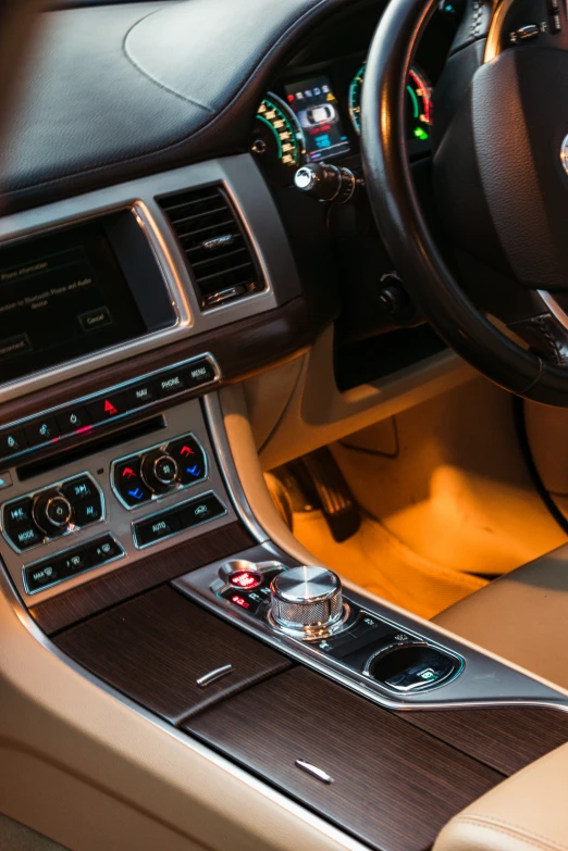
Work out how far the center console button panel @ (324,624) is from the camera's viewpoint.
Somewhere near 1.29 m.
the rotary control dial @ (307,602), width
It measures about 0.06 m.
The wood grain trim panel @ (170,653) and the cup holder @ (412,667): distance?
approx 0.19 m
